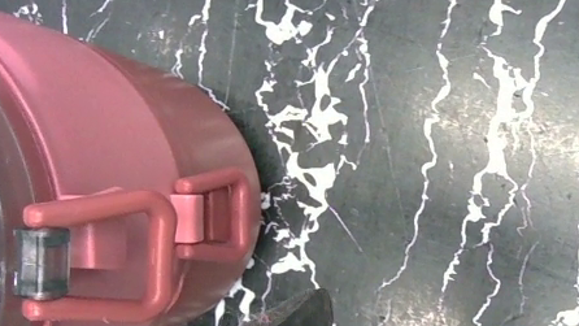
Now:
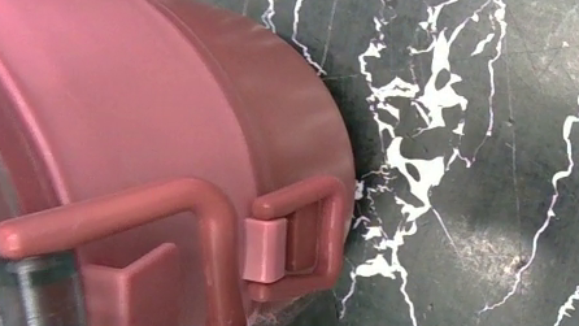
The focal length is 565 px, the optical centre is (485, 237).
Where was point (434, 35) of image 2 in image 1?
[314, 69]
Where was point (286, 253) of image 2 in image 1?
[204, 224]
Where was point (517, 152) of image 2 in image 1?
[391, 152]
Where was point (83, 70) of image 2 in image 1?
[50, 71]
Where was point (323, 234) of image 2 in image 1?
[234, 213]
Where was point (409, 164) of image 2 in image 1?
[306, 173]
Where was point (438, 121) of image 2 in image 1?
[325, 135]
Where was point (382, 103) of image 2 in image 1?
[278, 127]
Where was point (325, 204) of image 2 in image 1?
[233, 189]
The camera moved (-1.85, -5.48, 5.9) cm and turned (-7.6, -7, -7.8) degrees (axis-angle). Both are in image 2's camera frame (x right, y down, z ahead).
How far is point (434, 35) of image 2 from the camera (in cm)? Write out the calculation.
Match in image 1: (314, 69)
Lens distortion: small
With the camera's turn undone = (314, 69) rotated by (7.6, 7, 7.8) degrees = (410, -28)
Disparity in y = -28 - 35 = -63 px
Pixels from centre = -28 - 237 = -265 px
Depth = (focal length × move down - pixels from centre × move ahead) / disparity = (565 × (-5.48) - (-265) × 5.9) / (-63) = (-3096.2 - (-1563.5)) / (-63) = -1532.7 / (-63) = 24.3 cm
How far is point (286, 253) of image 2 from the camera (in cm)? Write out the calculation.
Match in image 1: (204, 224)
Lens distortion: small
With the camera's turn undone = (204, 224) rotated by (7.6, 7, 7.8) degrees = (291, 119)
Disparity in y = 119 - 253 = -134 px
Pixels from centre = 119 - 237 = -118 px
Depth = (focal length × move down - pixels from centre × move ahead) / disparity = (565 × (-5.48) - (-118) × 5.9) / (-134) = (-3096.2 - (-696.2)) / (-134) = -2400 / (-134) = 17.9 cm
